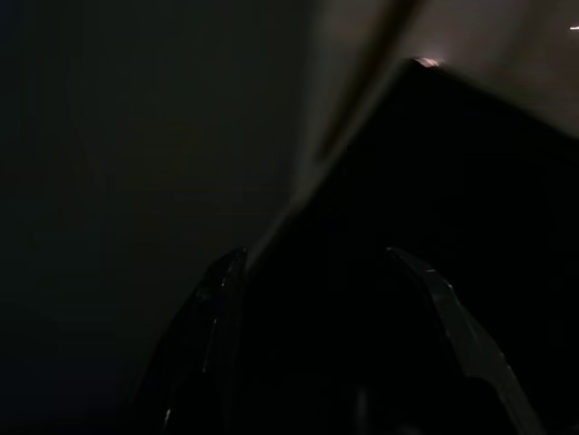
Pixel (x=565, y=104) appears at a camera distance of 36.2 in.
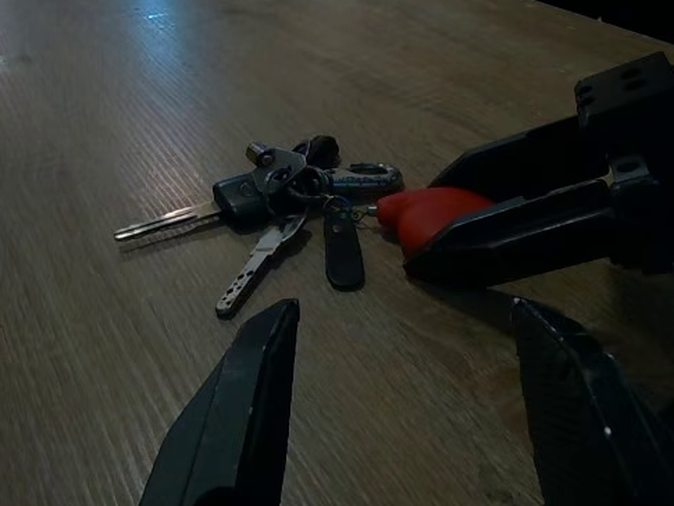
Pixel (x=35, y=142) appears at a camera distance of 12.0 in.
